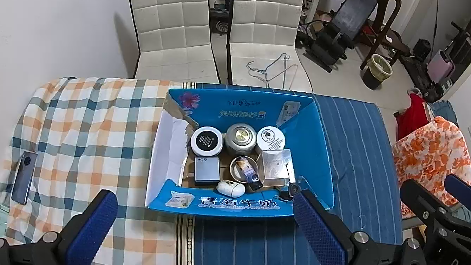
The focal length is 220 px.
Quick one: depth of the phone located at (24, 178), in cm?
That's 45.2 cm.
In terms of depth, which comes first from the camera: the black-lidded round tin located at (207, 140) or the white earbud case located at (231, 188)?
The white earbud case, I think.
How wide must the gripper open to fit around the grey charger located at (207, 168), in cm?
The grey charger located at (207, 168): about 5.3 cm.
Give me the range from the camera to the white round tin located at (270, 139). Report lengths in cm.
Estimated at 47.4 cm.
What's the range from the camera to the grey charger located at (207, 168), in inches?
17.8 in from the camera.
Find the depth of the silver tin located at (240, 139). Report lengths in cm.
I'd estimate 46.5 cm.
